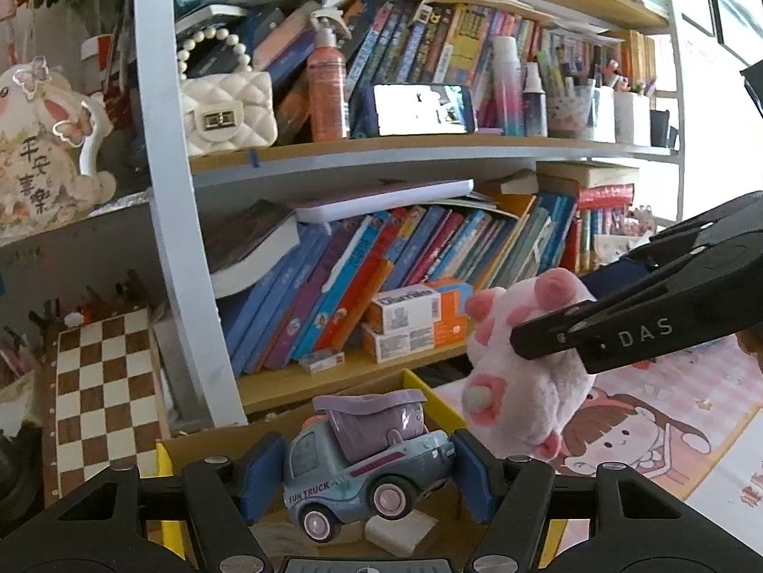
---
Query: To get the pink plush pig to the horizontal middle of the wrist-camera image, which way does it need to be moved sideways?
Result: left
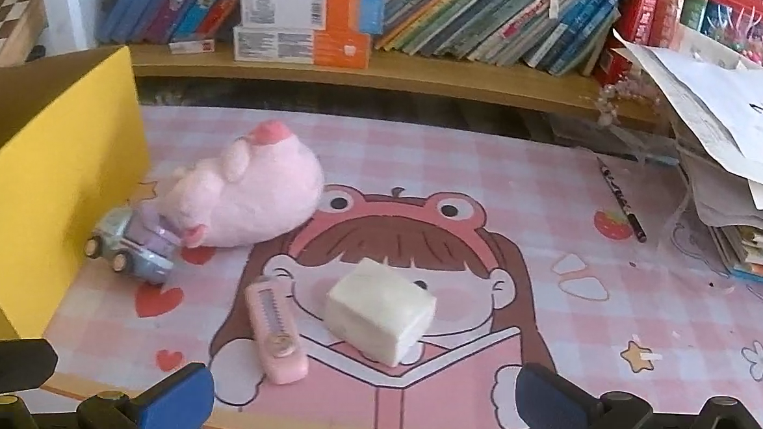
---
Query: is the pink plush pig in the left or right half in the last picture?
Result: left
